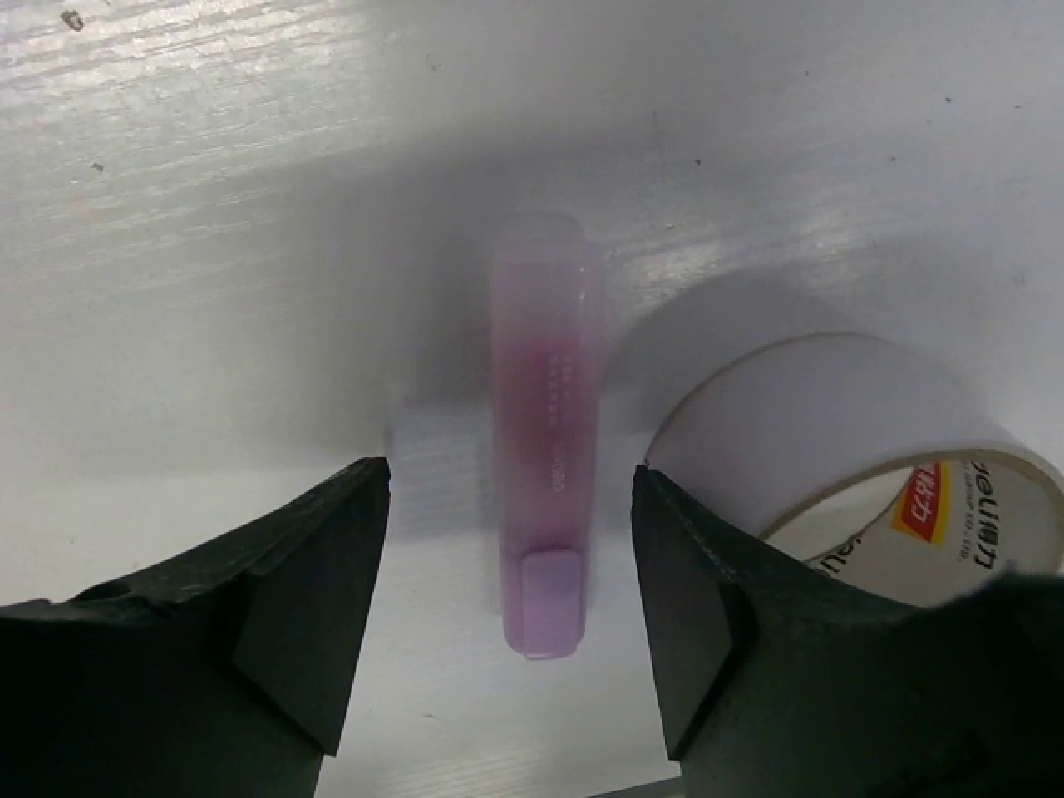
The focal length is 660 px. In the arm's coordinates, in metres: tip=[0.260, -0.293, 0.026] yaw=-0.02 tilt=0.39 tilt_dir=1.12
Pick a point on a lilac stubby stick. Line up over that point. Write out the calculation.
Lilac stubby stick: pixel (546, 466)
Spot straight below the gripper: (502, 463)
Offset right in the image ≈ 0.010 m
Offset up in the image ≈ 0.000 m
Image right, in the arm's axes = (cos(yaw), sin(yaw)) = (cos(-0.02), sin(-0.02)) = (1.000, -0.020)
Image up, in the arm's axes = (-sin(yaw), cos(yaw)) = (0.020, 1.000)
Move = offset right × image right + offset up × image up = 0.010 × (1.000, -0.020) + 0.000 × (0.020, 1.000) = (0.010, 0.000) m
Target = tip + move = (0.260, -0.293) + (0.010, 0.000) = (0.270, -0.293) m
Length of the move = √(0.010² + 0.000²) = 0.010 m
Lined up before moving (within 0.02 m)? 0.010 < 0.02, so yes
